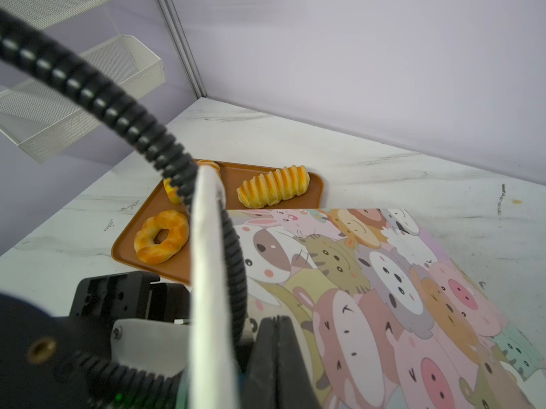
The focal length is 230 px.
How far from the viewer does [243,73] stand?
0.652m

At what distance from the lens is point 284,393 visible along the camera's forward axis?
6.2 centimetres

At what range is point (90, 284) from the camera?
0.520 feet

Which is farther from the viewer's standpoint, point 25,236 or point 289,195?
point 25,236

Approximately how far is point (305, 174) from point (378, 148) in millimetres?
190

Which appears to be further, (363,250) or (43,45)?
(363,250)

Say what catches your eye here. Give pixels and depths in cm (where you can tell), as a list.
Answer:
- ring doughnut [161,237]
- brown tray [315,191]: 46.3 cm

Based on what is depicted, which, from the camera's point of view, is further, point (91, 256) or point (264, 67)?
point (264, 67)

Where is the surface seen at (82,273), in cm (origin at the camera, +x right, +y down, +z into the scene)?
(-37.2, 12.5, 45.3)

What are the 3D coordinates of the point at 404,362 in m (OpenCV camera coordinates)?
(0.084, 0.094, 0.148)

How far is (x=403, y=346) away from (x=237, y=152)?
0.512 metres

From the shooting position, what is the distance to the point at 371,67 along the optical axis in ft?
1.471

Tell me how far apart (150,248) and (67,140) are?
0.285 meters

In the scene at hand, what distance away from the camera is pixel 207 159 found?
584mm

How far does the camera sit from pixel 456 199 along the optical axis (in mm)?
405

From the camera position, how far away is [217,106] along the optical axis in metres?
0.739

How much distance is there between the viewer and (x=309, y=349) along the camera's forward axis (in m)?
0.130

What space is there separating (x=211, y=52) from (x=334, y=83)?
397 millimetres
